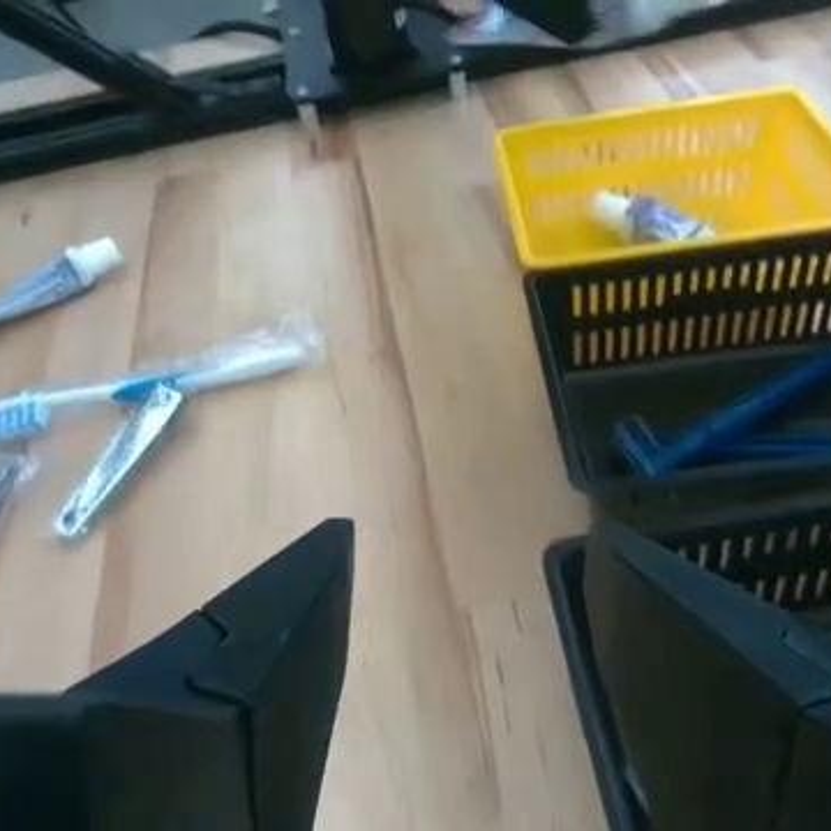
Prompt: The black basket located at column 668, row 331 gets reached by a sideways scan starting at the image centre if the scan goes which way, left or right?
Response: right

Prompt: To drag the silver nail clipper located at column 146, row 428 away from the centre of the photo, which way should it be pulled, left or right?
Response: left

Prompt: Should a centred tool travel away from or towards the right side of the frame to grab the black basket located at column 668, row 331?
Response: towards

Prompt: Suppose someone pokes the yellow basket located at column 739, row 158 so it slides left in the picture; does it go toward the centre or away from the centre of the frame?
Response: toward the centre

Prompt: Suppose the arm on whichever side of the frame is closer handles the silver nail clipper. Is that the left-side arm?
Response: yes

